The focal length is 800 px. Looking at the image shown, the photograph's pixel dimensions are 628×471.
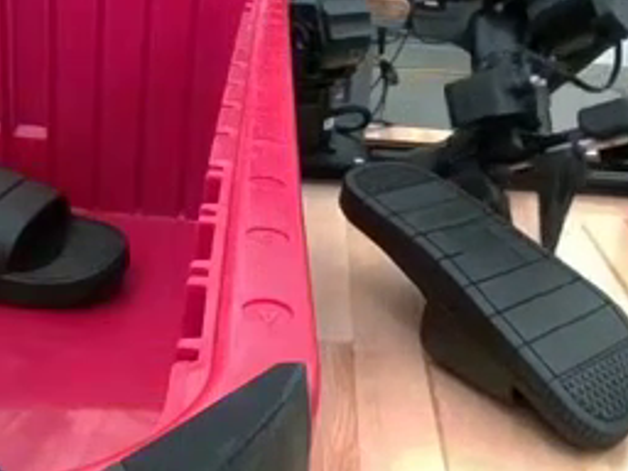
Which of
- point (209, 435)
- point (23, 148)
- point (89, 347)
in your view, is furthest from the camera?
point (23, 148)

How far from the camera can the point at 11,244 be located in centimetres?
48.0

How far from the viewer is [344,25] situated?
669 mm

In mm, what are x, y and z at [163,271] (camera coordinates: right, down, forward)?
(-95, 23, 532)

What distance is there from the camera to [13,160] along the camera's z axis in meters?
0.56

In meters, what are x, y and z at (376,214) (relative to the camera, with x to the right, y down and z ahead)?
(0.041, -0.013, 0.500)

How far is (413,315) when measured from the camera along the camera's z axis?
53.7 centimetres

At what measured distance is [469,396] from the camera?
459 mm

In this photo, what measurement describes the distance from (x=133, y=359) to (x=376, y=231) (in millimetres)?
162

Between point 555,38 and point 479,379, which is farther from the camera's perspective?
point 555,38

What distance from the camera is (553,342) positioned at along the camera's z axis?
433 millimetres

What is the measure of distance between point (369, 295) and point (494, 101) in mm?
159

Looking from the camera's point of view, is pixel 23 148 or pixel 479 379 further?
pixel 23 148

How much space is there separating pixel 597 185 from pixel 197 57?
0.43 m

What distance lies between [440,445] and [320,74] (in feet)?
1.29

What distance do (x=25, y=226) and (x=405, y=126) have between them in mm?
444

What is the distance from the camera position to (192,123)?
0.54 metres

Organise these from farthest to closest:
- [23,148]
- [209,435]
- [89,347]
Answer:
[23,148], [89,347], [209,435]

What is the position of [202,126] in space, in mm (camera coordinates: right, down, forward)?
(-71, -72, 543)

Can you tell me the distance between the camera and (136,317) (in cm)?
48.6

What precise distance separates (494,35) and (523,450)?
12.11 inches

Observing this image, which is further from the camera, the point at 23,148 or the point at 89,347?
the point at 23,148

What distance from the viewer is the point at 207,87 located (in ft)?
1.74
